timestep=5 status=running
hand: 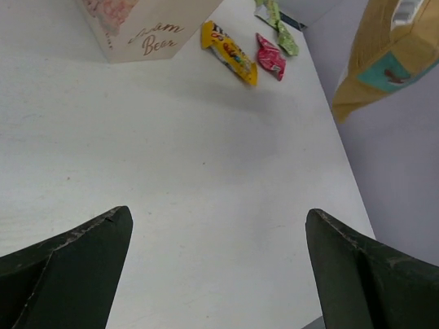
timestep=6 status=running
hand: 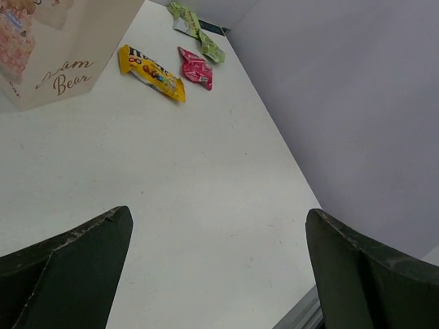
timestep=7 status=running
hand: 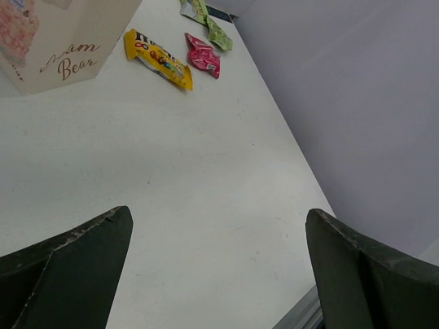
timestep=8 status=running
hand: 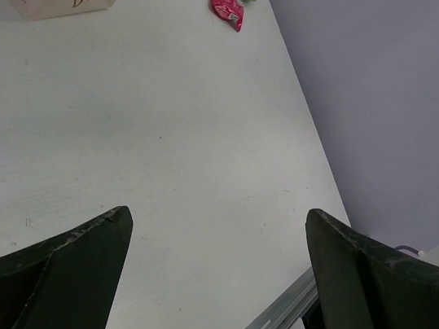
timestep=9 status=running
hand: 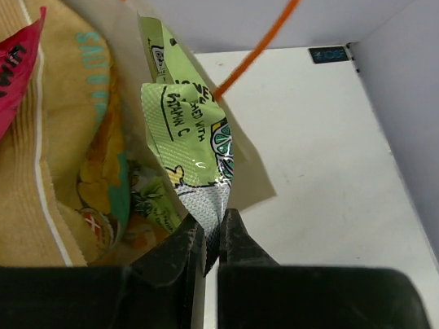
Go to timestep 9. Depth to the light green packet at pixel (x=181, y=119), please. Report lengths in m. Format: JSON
{"result_m": 0.122}
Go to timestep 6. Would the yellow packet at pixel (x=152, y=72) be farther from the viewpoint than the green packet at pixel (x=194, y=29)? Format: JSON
{"result": false}
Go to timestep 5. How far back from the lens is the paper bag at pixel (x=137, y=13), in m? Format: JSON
{"result_m": 0.360}
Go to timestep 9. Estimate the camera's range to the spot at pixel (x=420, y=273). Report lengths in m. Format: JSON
{"result_m": 0.585}
